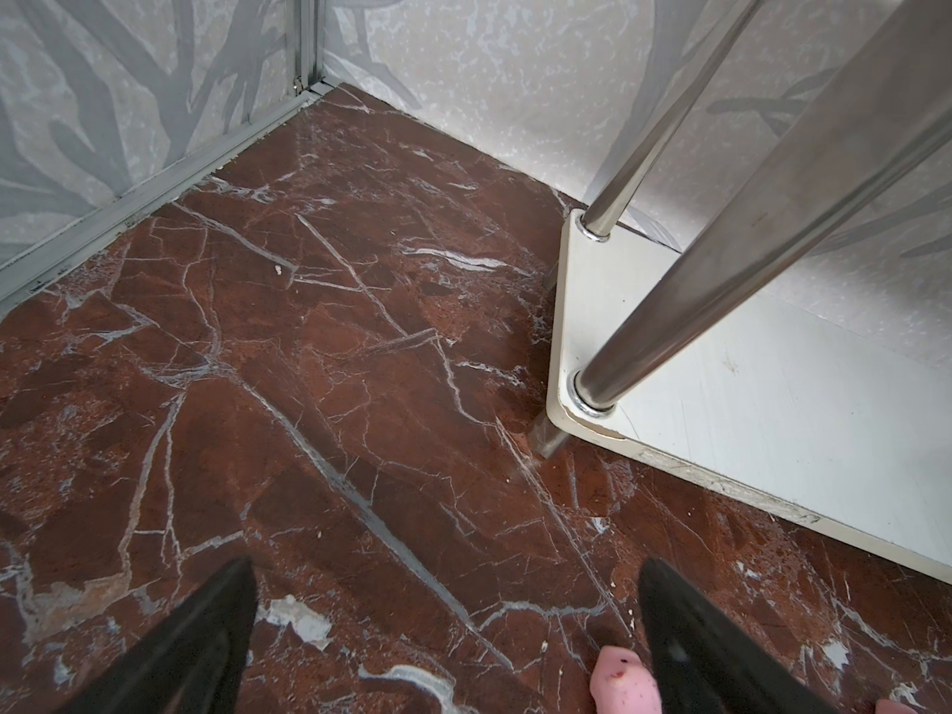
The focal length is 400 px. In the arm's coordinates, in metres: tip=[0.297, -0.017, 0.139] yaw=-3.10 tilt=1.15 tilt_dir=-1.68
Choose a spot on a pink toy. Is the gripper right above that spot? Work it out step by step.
Pink toy: pixel (625, 690)
Where the gripper would land: (363, 640)
Error right in the picture ≈ 0.123 m
Error up in the picture ≈ -0.020 m
Picture right, in the arm's axes = (cos(yaw), sin(yaw)) = (cos(-3.10), sin(-3.10)) = (-0.999, -0.042)
Picture up, in the arm's axes = (-sin(yaw), cos(yaw)) = (0.042, -0.999)
Move = error right × picture right + error up × picture up = 0.123 × (-0.999, -0.042) + (-0.020) × (0.042, -0.999) = (-0.124, 0.015) m
Goal = tip + move = (0.297, -0.017) + (-0.124, 0.015) = (0.173, -0.002) m
Distance to move = √((-0.124)² + 0.015²) = 0.125 m
Lined up (within 0.02 m)? 0.125 ≥ 0.02, so no
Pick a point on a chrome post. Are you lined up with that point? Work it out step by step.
Chrome post: pixel (851, 157)
Where the gripper would land: (363, 640)
Error right in the picture ≈ 0.097 m
Error up in the picture ≈ 0.094 m
Picture right, in the arm's axes = (cos(yaw), sin(yaw)) = (cos(-3.10), sin(-3.10)) = (-0.999, -0.042)
Picture up, in the arm's axes = (-sin(yaw), cos(yaw)) = (0.042, -0.999)
Move = error right × picture right + error up × picture up = 0.097 × (-0.999, -0.042) + 0.094 × (0.042, -0.999) = (-0.093, -0.098) m
Goal = tip + move = (0.297, -0.017) + (-0.093, -0.098) = (0.204, -0.115) m
Distance to move = √((-0.093)² + (-0.098)²) = 0.135 m
Lined up (within 0.02 m)? 0.135 ≥ 0.02, so no
